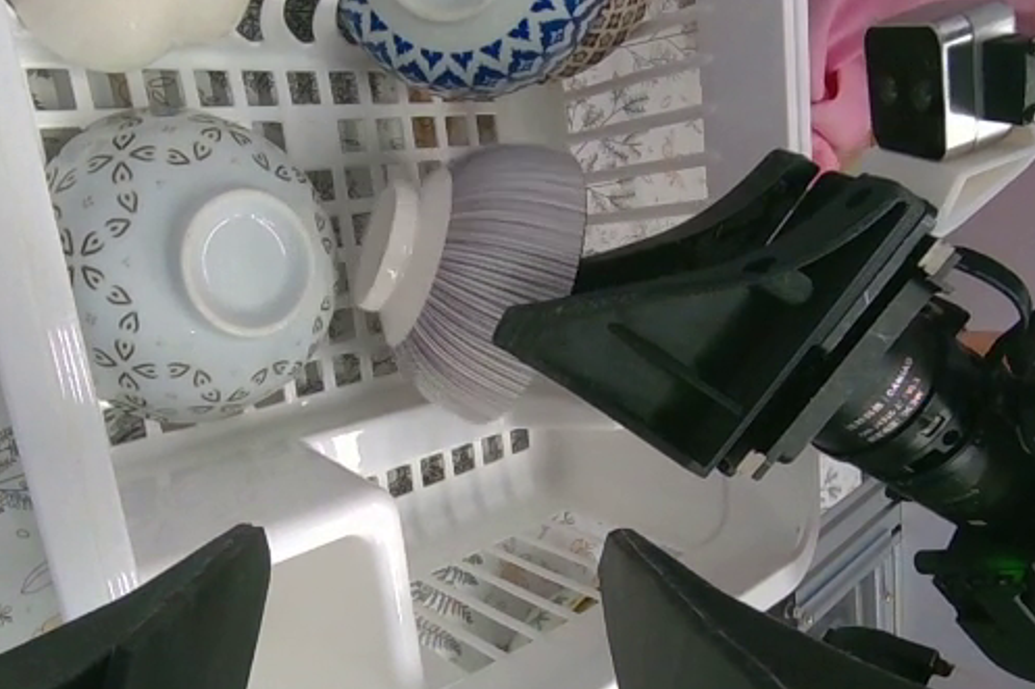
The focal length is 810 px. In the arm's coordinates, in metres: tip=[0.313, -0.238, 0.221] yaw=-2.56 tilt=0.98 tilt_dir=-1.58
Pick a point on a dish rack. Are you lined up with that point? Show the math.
Dish rack: pixel (494, 515)
Spot straight below the gripper: (86, 433)
Gap right in the image ≈ 0.199 m
Gap up in the image ≈ -0.056 m
Image right, in the arm's axes = (cos(yaw), sin(yaw)) = (cos(-2.56), sin(-2.56)) = (-0.836, -0.549)
Image up, in the arm's axes = (-sin(yaw), cos(yaw)) = (0.549, -0.836)
Move = gap right · image right + gap up · image up = 0.199 · (-0.836, -0.549) + (-0.056) · (0.549, -0.836) = (-0.197, -0.062) m
Goal = tip + move = (0.313, -0.238) + (-0.197, -0.062) = (0.116, -0.300) m
Length of the move = √((-0.197)² + (-0.062)²) = 0.207 m
Lined up (within 0.02 m)? 0.207 ≥ 0.02, so no
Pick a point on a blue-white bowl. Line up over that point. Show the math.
Blue-white bowl: pixel (475, 9)
Spot straight below the gripper: (86, 433)
Gap right in the image ≈ 0.103 m
Gap up in the image ≈ 0.149 m
Image right, in the arm's axes = (cos(yaw), sin(yaw)) = (cos(-2.56), sin(-2.56)) = (-0.836, -0.549)
Image up, in the arm's axes = (-sin(yaw), cos(yaw)) = (0.549, -0.836)
Move = gap right · image right + gap up · image up = 0.103 · (-0.836, -0.549) + 0.149 · (0.549, -0.836) = (-0.004, -0.181) m
Goal = tip + move = (0.313, -0.238) + (-0.004, -0.181) = (0.309, -0.419) m
Length of the move = √((-0.004)² + (-0.181)²) = 0.181 m
Lined up before the move (within 0.02 m)? 0.181 ≥ 0.02, so no
